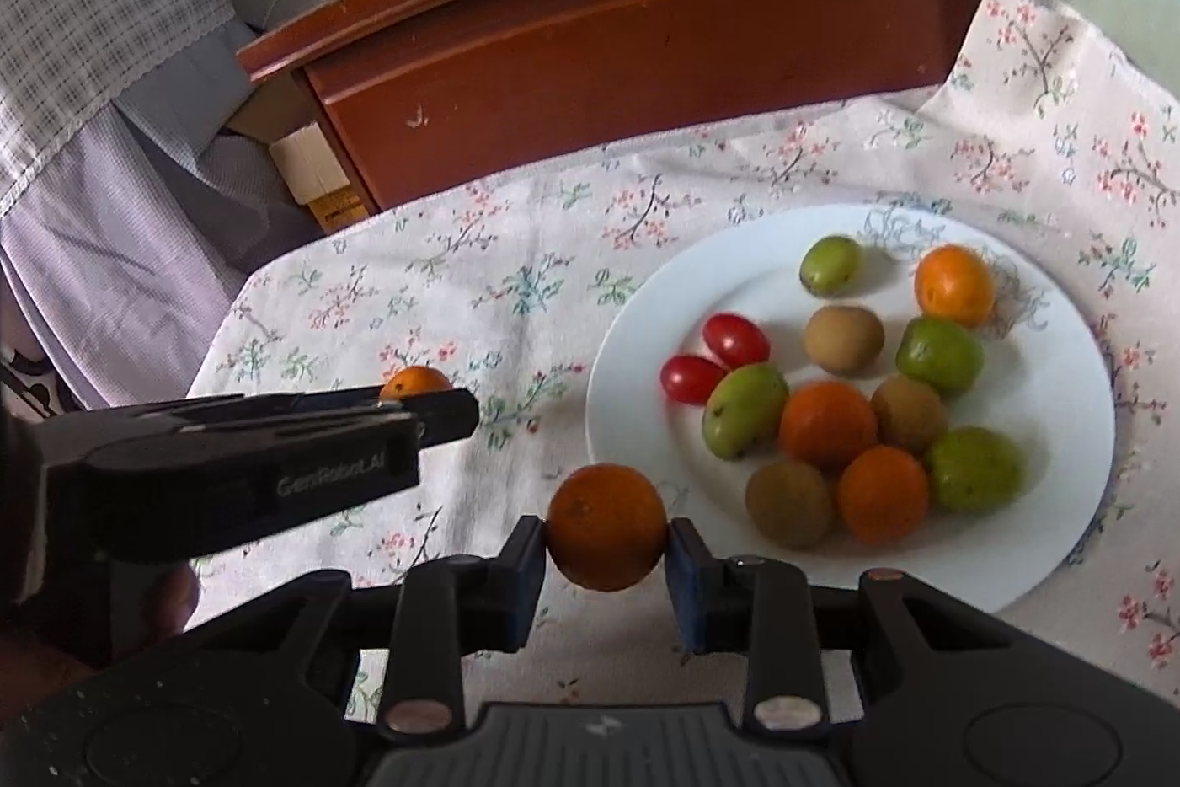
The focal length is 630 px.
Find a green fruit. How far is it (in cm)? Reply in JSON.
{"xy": [744, 409], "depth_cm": 20.5}
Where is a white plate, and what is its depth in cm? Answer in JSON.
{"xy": [1043, 390], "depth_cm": 19.2}
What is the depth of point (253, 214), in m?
0.53
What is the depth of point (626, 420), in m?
0.23
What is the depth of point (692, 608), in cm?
10.1
